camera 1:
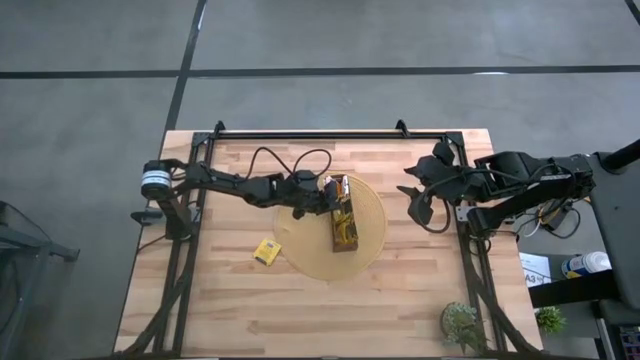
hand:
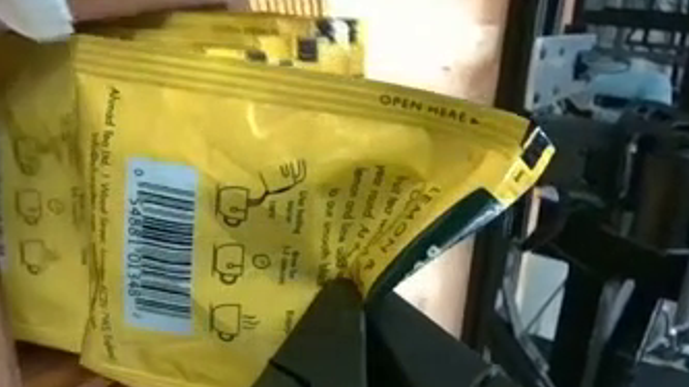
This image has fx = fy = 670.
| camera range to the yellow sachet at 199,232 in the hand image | 0.109 m |
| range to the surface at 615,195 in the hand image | 0.475 m |
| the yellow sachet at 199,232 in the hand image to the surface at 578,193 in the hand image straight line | 0.425 m |
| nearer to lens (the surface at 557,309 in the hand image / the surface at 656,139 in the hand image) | The surface at 656,139 in the hand image |
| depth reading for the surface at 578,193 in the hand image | 0.489 m |
